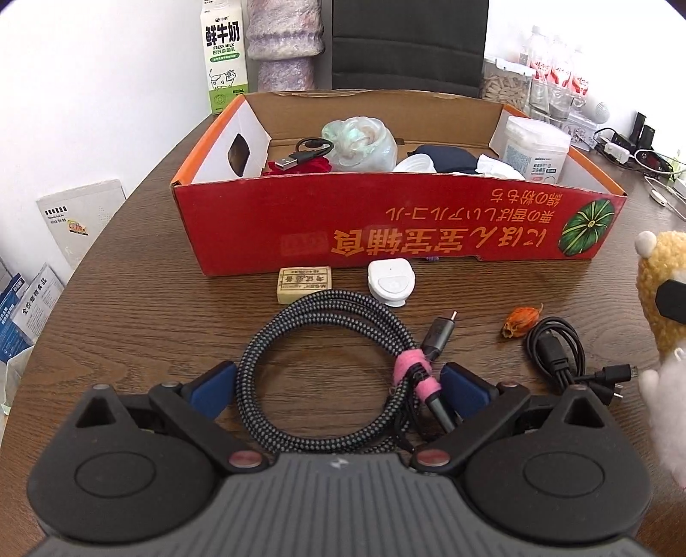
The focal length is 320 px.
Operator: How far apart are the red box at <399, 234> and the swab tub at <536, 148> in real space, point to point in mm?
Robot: approx. 160 mm
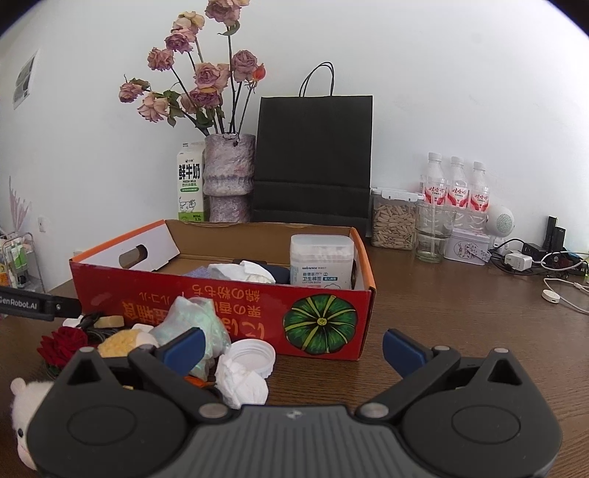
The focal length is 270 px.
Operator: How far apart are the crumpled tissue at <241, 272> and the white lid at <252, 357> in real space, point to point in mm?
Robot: approx. 77 mm
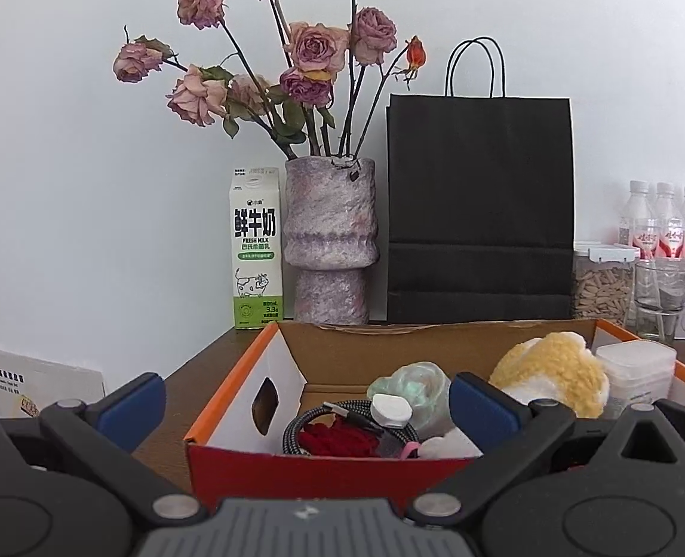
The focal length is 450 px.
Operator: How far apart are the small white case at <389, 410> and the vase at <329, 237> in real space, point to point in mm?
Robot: approx. 325 mm
